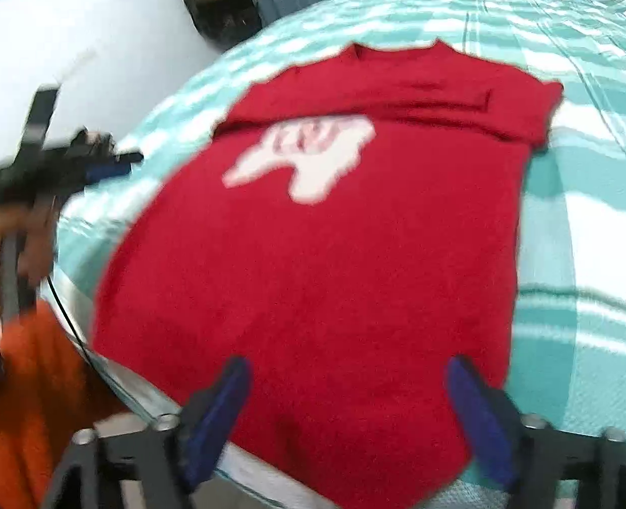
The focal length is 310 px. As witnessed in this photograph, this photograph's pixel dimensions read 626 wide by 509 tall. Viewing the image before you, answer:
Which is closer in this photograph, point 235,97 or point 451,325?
point 451,325

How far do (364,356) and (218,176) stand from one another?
213mm

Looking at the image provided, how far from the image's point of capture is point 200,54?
2.028m

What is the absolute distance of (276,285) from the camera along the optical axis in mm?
169

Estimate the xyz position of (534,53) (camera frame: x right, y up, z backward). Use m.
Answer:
(0.304, 0.301, -0.291)

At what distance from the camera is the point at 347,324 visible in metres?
0.142

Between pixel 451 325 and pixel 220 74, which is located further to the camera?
pixel 220 74

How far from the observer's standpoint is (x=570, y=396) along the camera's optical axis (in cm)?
8.7

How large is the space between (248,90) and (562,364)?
499 millimetres

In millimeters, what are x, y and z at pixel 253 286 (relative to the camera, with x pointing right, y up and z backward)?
(-34, -18, -176)

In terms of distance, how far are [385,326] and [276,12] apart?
9.381ft

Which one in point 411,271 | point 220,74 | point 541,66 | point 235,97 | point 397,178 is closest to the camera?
point 411,271

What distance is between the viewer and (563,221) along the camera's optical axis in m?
0.136

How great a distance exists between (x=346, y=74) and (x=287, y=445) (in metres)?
0.400

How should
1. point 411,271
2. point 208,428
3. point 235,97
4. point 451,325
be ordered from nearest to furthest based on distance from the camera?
point 208,428, point 451,325, point 411,271, point 235,97

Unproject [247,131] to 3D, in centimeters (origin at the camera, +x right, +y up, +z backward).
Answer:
(-7.5, 13.7, -32.3)

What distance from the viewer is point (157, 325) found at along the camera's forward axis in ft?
0.640

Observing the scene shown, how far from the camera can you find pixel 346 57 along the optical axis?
0.383 m

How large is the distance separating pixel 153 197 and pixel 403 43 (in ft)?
1.386

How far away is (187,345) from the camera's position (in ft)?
0.575

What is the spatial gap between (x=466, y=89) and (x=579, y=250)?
0.208 m

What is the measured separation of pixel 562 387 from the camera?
0.091 meters

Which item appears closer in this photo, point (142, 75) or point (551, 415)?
point (551, 415)
